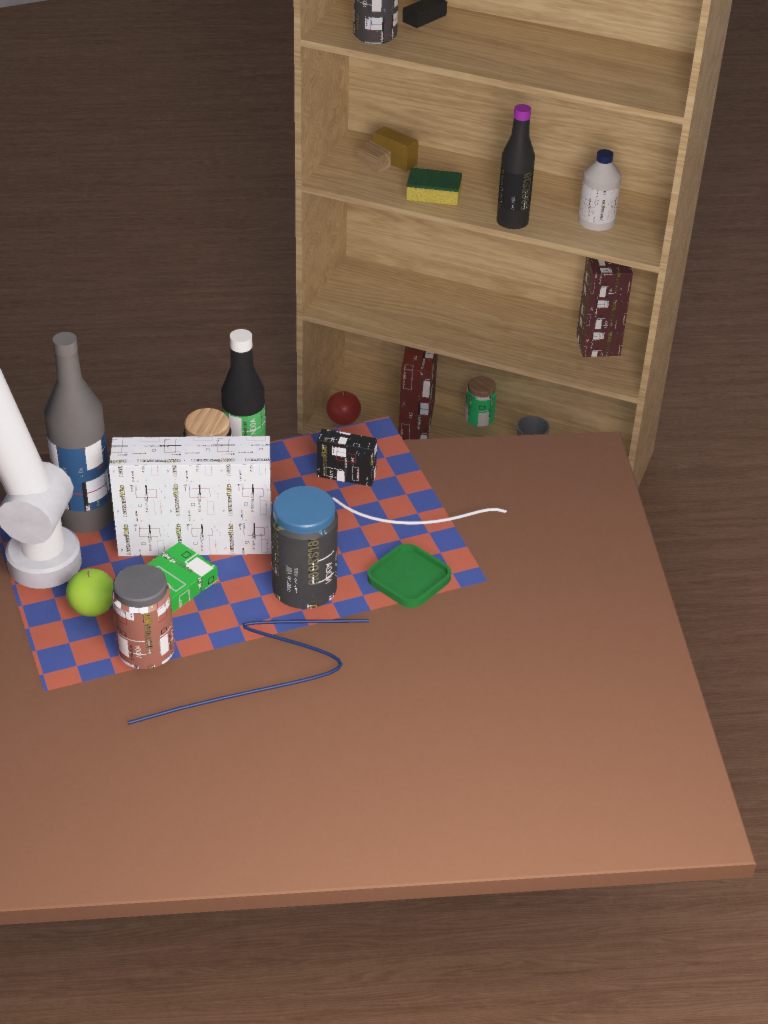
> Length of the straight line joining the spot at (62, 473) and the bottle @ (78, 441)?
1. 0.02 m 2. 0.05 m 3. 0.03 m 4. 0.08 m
2. 0.05 m
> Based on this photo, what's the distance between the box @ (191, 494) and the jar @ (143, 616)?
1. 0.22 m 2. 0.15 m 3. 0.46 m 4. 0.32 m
1. 0.22 m
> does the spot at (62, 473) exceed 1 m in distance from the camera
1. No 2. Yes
2. Yes
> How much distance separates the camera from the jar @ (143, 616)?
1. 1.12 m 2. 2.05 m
2. 2.05 m
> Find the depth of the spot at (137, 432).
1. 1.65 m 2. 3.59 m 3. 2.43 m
2. 3.59 m
